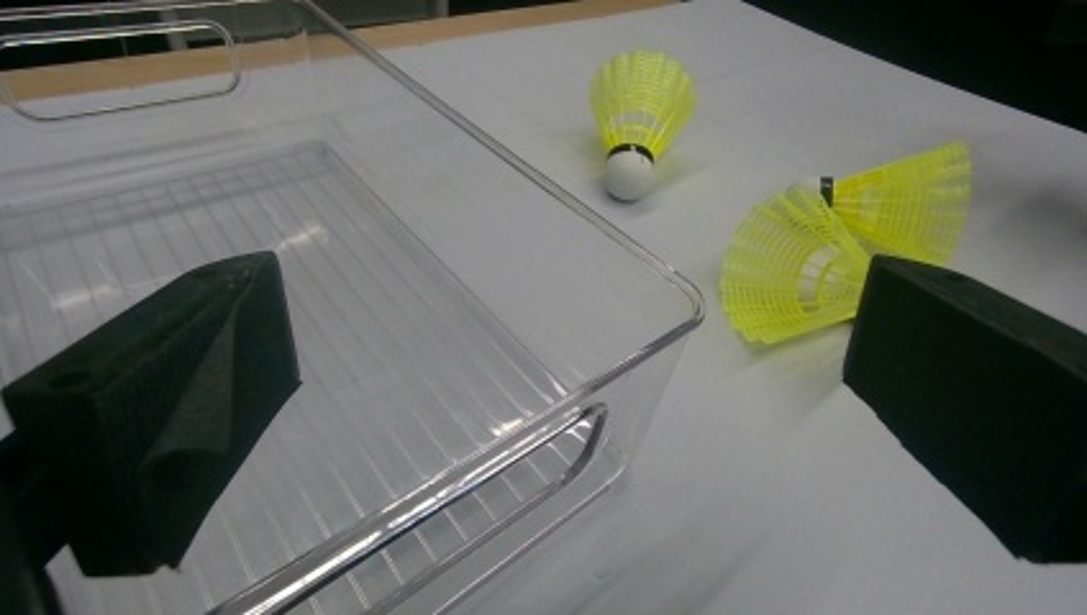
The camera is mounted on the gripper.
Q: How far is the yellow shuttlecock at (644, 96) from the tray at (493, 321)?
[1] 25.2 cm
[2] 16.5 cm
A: 2
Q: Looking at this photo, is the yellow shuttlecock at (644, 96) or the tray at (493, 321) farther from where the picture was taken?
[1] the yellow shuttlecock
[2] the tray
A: 1
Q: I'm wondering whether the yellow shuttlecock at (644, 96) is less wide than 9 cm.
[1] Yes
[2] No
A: 1
